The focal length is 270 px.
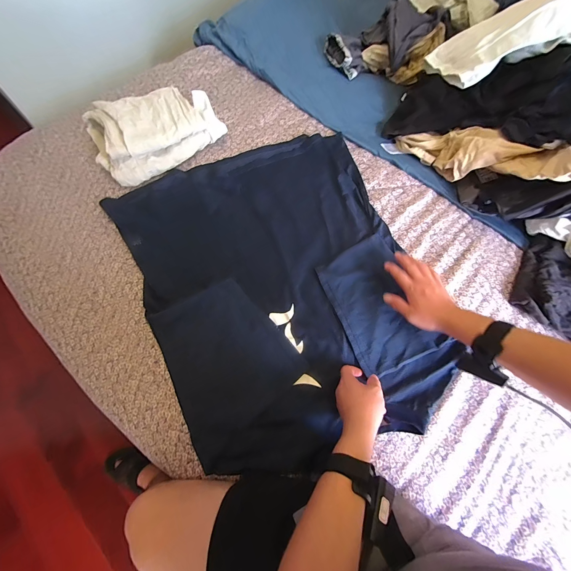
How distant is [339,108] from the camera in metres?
0.74

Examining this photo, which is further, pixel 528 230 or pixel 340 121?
pixel 340 121

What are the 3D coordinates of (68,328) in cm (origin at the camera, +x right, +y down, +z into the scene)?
(-40.7, 8.1, 50.5)

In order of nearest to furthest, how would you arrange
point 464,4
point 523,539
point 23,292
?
point 523,539
point 23,292
point 464,4

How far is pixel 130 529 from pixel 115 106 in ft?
2.66

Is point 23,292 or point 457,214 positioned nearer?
point 23,292

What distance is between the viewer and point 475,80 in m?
0.57

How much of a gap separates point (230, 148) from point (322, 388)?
0.61 m

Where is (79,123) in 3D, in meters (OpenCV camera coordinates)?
(-0.521, -0.411, 0.684)

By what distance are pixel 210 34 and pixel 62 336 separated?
3.048 feet

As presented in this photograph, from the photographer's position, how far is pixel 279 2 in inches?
33.15

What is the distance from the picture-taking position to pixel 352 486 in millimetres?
314

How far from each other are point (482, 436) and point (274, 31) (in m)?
1.13

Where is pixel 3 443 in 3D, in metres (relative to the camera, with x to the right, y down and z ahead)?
(-0.957, 0.535, 0.915)

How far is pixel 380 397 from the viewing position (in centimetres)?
41.0

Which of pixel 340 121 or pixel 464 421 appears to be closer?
pixel 464 421

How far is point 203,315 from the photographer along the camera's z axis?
0.51 meters

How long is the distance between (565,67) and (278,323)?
0.73 m

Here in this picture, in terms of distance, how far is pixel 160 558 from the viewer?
1.189ft

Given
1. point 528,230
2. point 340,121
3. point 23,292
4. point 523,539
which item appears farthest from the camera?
point 340,121

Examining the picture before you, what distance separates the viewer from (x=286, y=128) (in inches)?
28.49

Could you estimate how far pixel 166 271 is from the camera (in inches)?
20.68

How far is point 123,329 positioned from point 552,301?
81.6 cm
